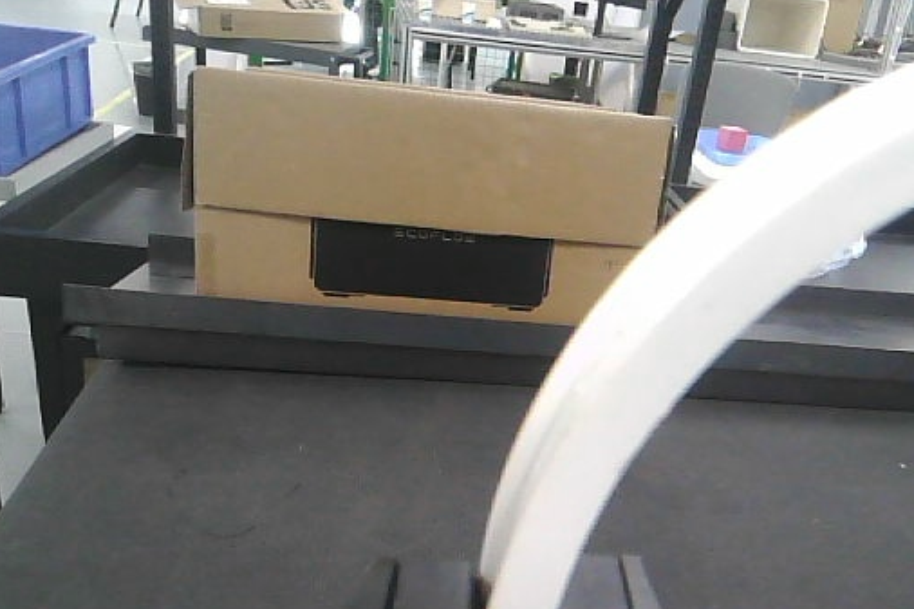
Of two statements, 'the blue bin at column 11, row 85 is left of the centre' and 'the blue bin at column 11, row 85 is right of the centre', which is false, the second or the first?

The second

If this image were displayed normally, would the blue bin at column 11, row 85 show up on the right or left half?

Left

